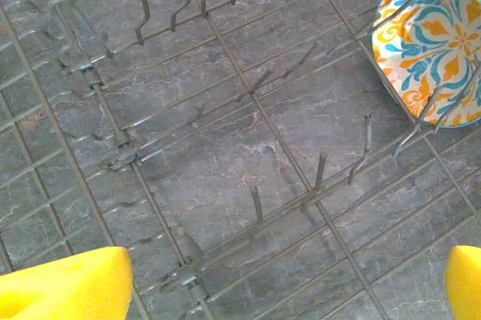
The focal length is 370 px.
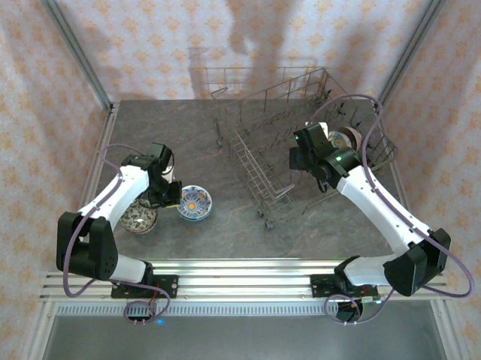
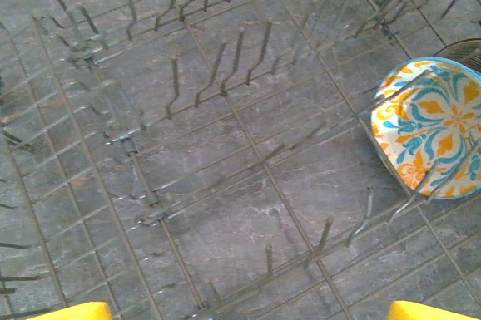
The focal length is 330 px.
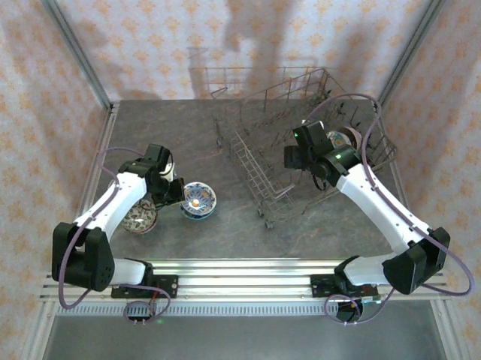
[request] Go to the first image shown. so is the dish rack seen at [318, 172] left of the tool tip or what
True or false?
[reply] False.
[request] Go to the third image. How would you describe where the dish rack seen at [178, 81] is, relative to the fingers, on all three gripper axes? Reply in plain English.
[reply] The gripper-frame move from the fingertips to the dish rack seen at [178, 81] is 0.082 m left, 0.026 m up and 0.325 m forward.
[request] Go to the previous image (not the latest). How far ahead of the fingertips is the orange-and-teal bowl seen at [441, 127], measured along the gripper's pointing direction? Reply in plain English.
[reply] The along-axis distance from the fingertips to the orange-and-teal bowl seen at [441, 127] works out to 0.235 m.
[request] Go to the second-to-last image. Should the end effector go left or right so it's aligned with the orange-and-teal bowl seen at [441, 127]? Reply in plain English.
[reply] In the photo, the orange-and-teal bowl seen at [441, 127] is found to the right of the gripper.
